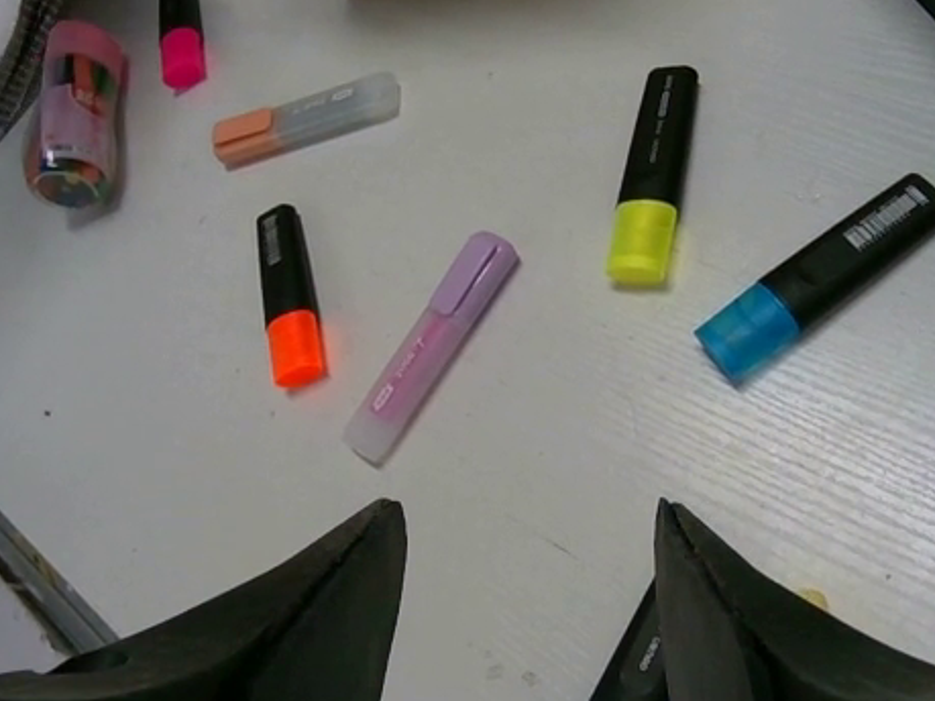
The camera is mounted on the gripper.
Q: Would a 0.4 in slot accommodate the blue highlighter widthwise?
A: no
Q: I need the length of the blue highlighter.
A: The actual length of the blue highlighter is close to 4.1 in.
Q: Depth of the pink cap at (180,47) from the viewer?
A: Relative to the camera, the pink cap at (180,47) sits at a depth of 19.6 in.
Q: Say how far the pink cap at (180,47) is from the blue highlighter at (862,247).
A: The distance separating the pink cap at (180,47) and the blue highlighter at (862,247) is roughly 17.3 in.
